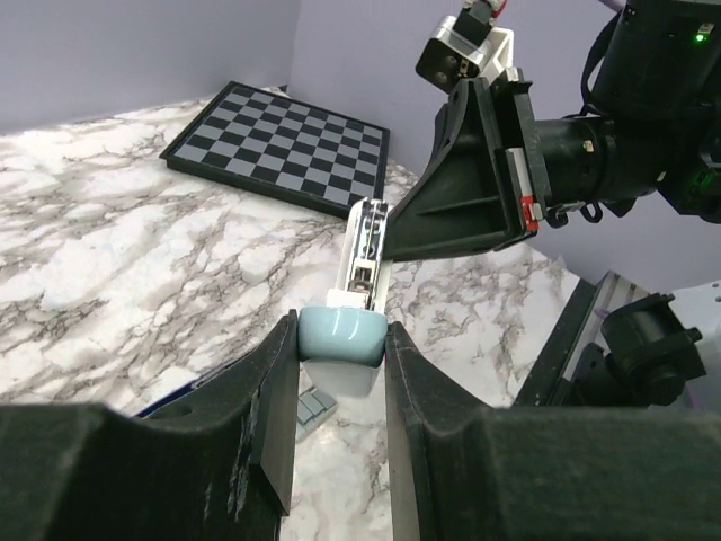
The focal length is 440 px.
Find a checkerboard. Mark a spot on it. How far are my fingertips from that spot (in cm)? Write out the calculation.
Where the fingertips would meet: pixel (344, 331), depth: about 14.9 cm
Checkerboard: pixel (259, 141), depth: about 69.9 cm
Ahead = object depth - fingertip depth = 69.9 - 14.9 = 55.0 cm
Right of the fingertips: about -15.9 cm
Down from the fingertips: about -23.2 cm
Distance = sqrt(ahead^2 + right^2 + down^2) = sqrt(55.0^2 + (-15.9)^2 + (-23.2)^2) = 61.8 cm
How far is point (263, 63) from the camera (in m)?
0.877
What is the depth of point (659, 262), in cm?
69.3
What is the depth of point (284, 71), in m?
0.940
